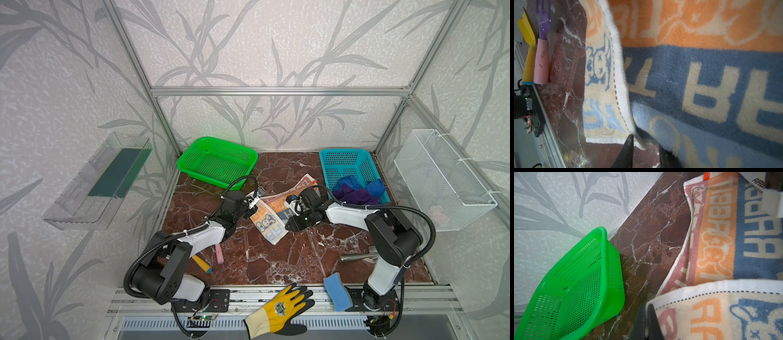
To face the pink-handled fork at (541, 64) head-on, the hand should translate 243 millimeters to the left and 27 millimeters up.
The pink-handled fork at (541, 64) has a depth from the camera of 226 millimeters.
